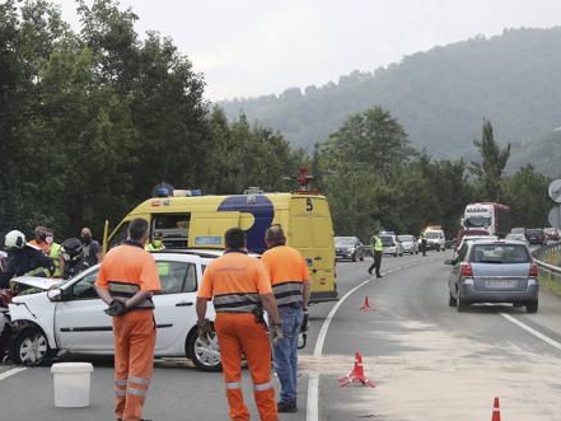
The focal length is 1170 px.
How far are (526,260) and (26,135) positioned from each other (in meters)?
17.6

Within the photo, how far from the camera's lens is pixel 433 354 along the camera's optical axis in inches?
648

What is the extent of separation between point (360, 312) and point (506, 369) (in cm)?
1144

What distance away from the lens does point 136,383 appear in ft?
31.9

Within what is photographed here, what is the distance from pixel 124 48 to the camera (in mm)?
53369

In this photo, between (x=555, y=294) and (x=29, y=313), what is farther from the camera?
(x=555, y=294)

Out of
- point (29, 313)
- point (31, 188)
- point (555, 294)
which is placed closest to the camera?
point (29, 313)

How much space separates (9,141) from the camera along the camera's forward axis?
1354 inches

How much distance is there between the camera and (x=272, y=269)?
1116 cm

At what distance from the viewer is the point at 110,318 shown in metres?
14.5

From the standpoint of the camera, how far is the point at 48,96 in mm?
43698

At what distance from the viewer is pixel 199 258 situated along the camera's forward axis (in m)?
14.8

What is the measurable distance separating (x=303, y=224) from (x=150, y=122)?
101ft

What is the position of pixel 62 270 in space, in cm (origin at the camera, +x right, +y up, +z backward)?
(-392, -108, -2108)

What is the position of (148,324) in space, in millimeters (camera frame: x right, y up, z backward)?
(-1116, -966, -9874)

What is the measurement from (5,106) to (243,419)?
83.6 ft

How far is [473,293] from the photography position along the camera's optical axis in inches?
1002

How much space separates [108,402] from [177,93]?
4186 cm

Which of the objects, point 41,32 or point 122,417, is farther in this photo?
point 41,32

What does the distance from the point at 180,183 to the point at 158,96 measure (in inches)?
161

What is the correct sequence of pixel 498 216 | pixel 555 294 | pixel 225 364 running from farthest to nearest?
pixel 498 216, pixel 555 294, pixel 225 364

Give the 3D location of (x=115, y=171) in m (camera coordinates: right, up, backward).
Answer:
(-6.85, 1.63, -48.47)

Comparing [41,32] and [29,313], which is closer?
[29,313]
